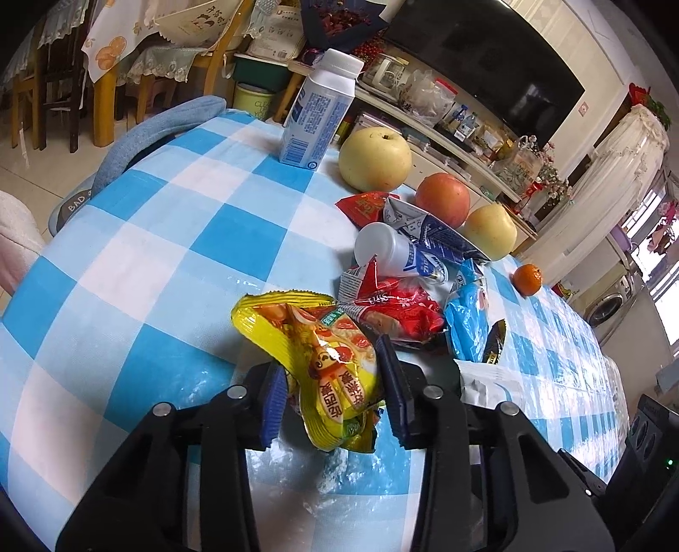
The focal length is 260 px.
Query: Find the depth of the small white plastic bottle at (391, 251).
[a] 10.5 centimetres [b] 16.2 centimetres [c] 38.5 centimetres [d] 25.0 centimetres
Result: b
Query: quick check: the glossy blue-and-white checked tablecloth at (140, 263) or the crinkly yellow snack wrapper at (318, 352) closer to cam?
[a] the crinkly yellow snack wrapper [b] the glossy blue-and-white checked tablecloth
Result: a
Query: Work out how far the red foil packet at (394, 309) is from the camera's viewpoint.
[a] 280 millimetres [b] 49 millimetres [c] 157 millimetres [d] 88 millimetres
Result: c
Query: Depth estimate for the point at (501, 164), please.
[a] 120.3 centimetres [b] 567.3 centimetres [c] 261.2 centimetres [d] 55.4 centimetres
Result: a
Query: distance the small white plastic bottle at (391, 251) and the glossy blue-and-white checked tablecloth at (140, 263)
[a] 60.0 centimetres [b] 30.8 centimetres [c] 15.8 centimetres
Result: c
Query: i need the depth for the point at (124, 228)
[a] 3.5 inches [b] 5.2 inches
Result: b
